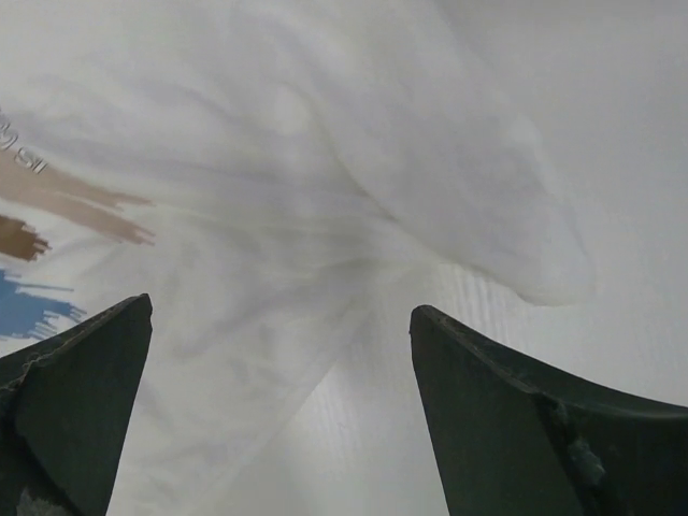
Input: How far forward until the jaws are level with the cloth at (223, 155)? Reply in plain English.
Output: The axial distance from the jaws to the cloth at (223, 155) is 0.128 metres.
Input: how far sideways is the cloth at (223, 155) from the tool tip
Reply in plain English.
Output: The left/right displacement of the cloth at (223, 155) relative to the tool tip is 0.034 metres to the left.
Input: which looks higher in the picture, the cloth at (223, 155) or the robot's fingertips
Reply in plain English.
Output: The cloth at (223, 155) is higher in the picture.
